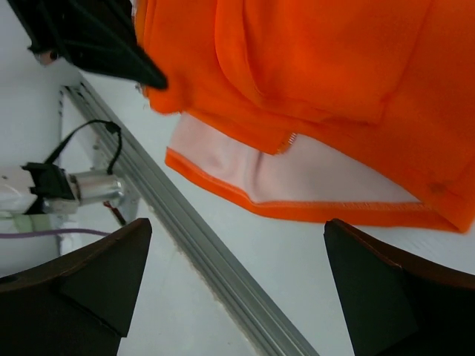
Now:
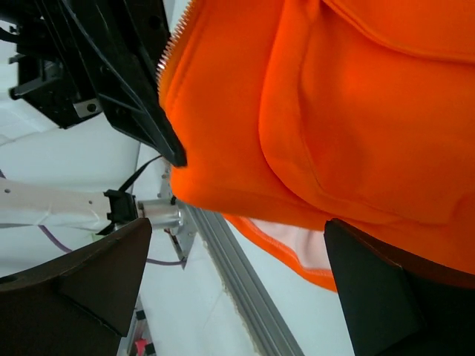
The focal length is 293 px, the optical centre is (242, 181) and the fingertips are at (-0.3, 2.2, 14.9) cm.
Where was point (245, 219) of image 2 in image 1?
[191, 165]
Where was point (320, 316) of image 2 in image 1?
[274, 247]
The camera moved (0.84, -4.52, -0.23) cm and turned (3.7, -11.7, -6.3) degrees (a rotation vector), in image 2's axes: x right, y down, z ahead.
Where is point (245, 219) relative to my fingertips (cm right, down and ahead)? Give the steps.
Same point in image 1: (191, 165)
Lens distortion: small
With the camera's turn undone = (191, 165) rotated by (-3.7, 11.7, 6.3) degrees = (252, 182)
Disparity in y = 182 - 219 = -37 px
Pixels from centre = 182 - 181 = 1 px
Depth = (focal length × move down - pixels from centre × move ahead) / disparity = (293 × (-4.52) - 1 × (-0.23)) / (-37) = (-1324.36 - (-0.23)) / (-37) = -1324.13 / (-37) = 35.8 cm
Right of the camera = (x - centre x) × depth / focal length = (245 - 242) × 35.8 / 293 = 0.4 cm
Down from the camera = (y - centre y) × depth / focal length = (219 - 181) × 35.8 / 293 = 4.6 cm
Offset = (right, down, depth) - fingertips = (0.4, 4.6, 35.8) - (-0.3, 2.2, 14.9) = (0.7, 2.4, 20.9) cm
If I closed now, would that point be between the fingertips? no
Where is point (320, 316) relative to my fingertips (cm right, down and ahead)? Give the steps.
Same point in image 1: (274, 247)
Lens distortion: small
With the camera's turn undone = (274, 247) rotated by (-3.7, 11.7, 6.3) degrees = (329, 277)
Disparity in y = 277 - 316 = -39 px
Pixels from centre = 277 - 181 = 96 px
Depth = (focal length × move down - pixels from centre × move ahead) / disparity = (293 × (-4.52) - 96 × (-0.23)) / (-39) = (-1324.36 - (-22.08)) / (-39) = -1302.28 / (-39) = 33.4 cm
Right of the camera ≈ 9.0 cm
Down from the camera ≈ 15.5 cm
Offset = (right, down, depth) - fingertips = (9.0, 15.5, 33.4) - (-0.3, 2.2, 14.9) = (9.3, 13.3, 18.5) cm
If I closed now, would that point be between the fingertips? no
